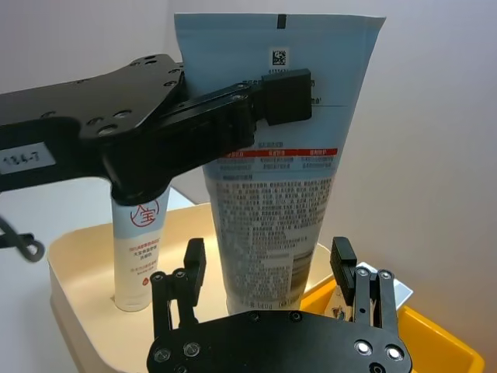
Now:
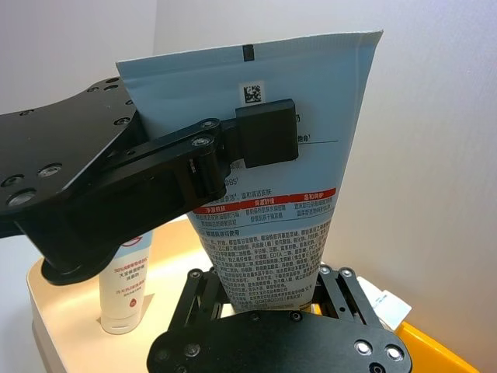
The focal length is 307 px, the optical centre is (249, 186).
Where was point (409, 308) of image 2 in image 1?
[410, 291]
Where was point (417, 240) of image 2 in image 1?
[421, 227]
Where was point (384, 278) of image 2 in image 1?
[388, 264]
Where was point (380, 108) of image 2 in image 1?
[388, 98]
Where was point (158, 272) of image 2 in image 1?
[169, 254]
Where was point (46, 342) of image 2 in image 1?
[67, 313]
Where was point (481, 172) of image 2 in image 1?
[485, 161]
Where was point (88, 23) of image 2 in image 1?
[100, 13]
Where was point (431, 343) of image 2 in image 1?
[431, 326]
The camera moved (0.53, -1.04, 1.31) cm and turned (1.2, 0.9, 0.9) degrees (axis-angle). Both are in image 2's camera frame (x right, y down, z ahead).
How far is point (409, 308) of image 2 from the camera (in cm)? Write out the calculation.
Same point in image 1: (410, 291)
Lens distortion: small
With the camera's turn undone = (410, 291) rotated by (-1.2, -0.9, -0.9) degrees = (407, 295)
Parallax in y = 295 − 308 = -13 px
Pixels from centre = 295 − 186 = 109 px
Depth = (focal length × move down − pixels from centre × move ahead) ÷ parallax = (307 × (-1.04) − 109 × 1.31) ÷ (-13) = (-319.28 − 142.79) ÷ (-13) = -462.07 ÷ (-13) = 35.5 cm
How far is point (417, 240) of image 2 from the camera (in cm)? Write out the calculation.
Same point in image 1: (421, 227)
Lens distortion: small
With the camera's turn undone = (421, 227) rotated by (-1.2, -0.9, -0.9) degrees = (416, 231)
Parallax in y = 231 − 240 = -9 px, too small to triangulate
Estimated depth ≈ 37.1 cm
